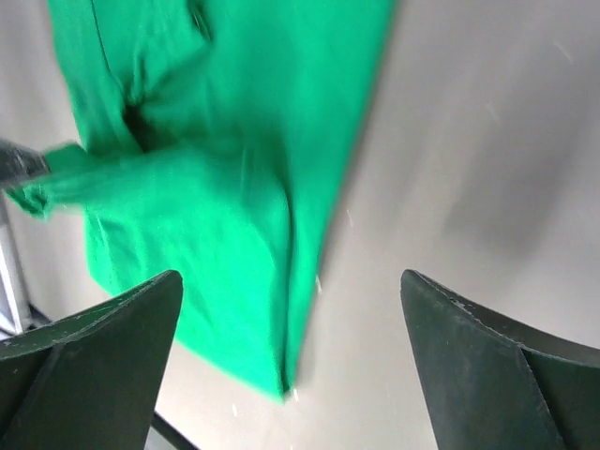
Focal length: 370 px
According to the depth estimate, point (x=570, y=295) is 15.5 cm from the camera.
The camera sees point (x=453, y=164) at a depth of 15.9 cm.
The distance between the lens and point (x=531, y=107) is 13.7 cm.
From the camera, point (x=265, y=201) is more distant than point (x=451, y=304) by 9.6 cm.
